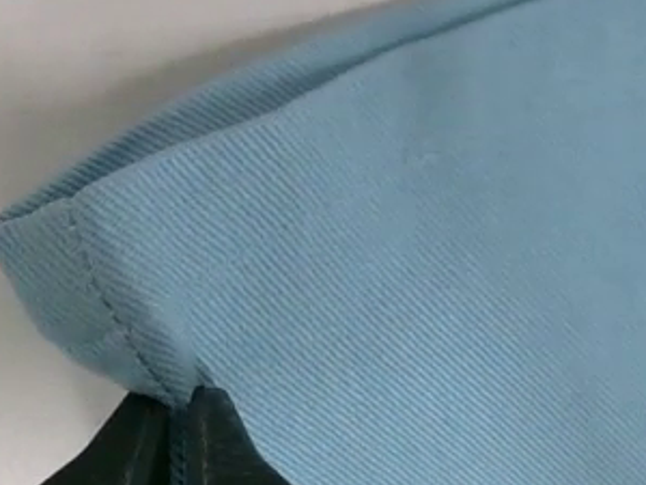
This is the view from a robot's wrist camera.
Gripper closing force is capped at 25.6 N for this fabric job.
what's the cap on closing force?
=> 25.6 N
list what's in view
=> A piece of blue fabric with a stitched hem, dark gripper fingers and a pale surface.
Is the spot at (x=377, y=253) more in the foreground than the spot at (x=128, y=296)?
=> no
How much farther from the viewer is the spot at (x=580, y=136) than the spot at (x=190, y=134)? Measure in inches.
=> Depth difference is 1 inch.
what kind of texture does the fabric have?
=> It has fine diagonal ribbing, like a twill weave.
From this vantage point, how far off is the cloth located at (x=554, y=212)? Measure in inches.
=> I'd estimate 7 inches.
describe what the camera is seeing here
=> Dark gripper fingers at the bottom left are at the stitched edge of a blue cloth lying on a pale surface.
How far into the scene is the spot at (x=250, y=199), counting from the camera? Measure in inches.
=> That's 6 inches.
